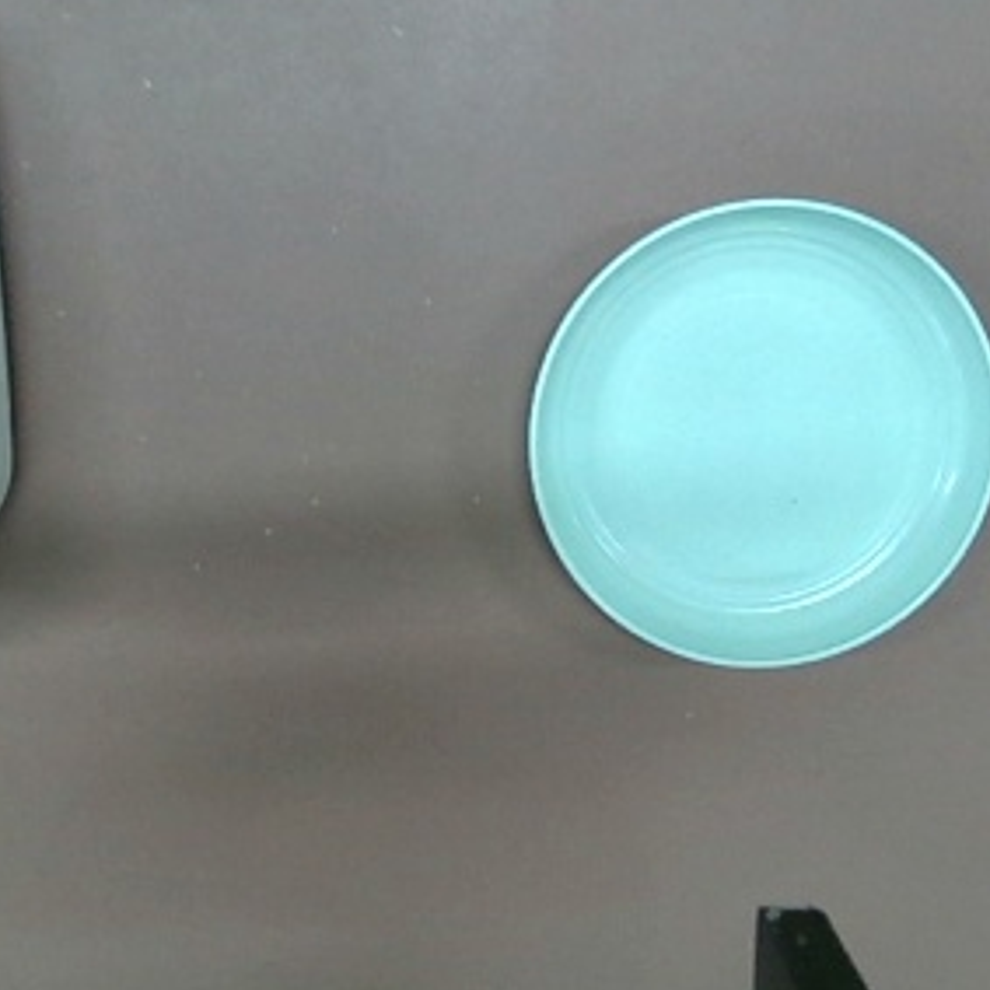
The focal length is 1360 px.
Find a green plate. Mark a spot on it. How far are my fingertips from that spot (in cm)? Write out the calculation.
Where the fingertips would meet: pixel (360, 937), depth: about 16.4 cm
Green plate: pixel (764, 428), depth: about 58.1 cm
Forward = object depth - fingertip depth = 58.1 - 16.4 = 41.7 cm
Right of the fingertips: about 14.7 cm
Down from the fingertips: about -6.0 cm
Total distance = sqrt(forward^2 + right^2 + down^2) = sqrt(41.7^2 + 14.7^2 + (-6.0)^2) = 44.6 cm
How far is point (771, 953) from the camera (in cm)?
14.0
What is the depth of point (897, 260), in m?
0.56
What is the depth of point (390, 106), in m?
0.56
